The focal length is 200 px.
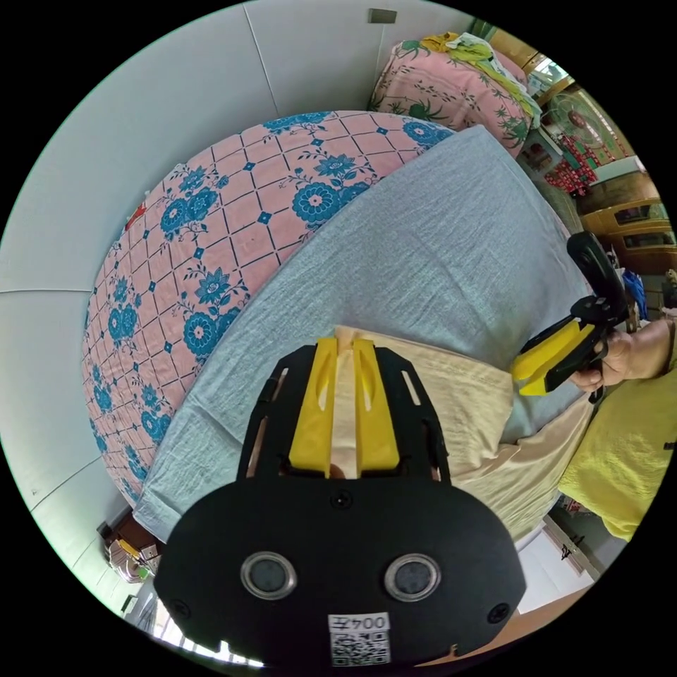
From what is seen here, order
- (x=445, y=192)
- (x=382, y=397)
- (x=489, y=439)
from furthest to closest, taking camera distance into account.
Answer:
1. (x=489, y=439)
2. (x=445, y=192)
3. (x=382, y=397)

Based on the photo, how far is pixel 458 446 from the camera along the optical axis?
208mm

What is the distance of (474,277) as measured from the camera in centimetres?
18.8

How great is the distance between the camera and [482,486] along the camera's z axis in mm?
218

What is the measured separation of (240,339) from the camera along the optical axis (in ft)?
0.649

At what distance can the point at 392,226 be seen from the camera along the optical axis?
18.3cm

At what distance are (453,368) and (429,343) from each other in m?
0.041

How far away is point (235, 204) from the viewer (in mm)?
184

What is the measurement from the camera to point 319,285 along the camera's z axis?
19.2cm

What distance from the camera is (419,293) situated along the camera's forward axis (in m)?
0.192

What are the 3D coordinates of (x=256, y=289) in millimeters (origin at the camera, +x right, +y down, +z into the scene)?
(-90, -58, 194)

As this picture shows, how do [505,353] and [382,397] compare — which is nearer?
[382,397]

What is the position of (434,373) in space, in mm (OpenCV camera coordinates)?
(98, 30, 197)

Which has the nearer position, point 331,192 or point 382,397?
point 382,397

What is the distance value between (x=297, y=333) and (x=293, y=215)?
5.15 inches

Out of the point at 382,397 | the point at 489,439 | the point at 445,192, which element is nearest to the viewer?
the point at 382,397

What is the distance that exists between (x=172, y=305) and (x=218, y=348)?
0.095m

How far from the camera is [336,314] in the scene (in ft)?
0.640

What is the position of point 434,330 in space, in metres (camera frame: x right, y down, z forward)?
(0.098, -0.015, 0.196)

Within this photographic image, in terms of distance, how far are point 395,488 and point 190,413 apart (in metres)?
0.271

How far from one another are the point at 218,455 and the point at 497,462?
39.9 centimetres

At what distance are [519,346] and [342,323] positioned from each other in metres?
0.233
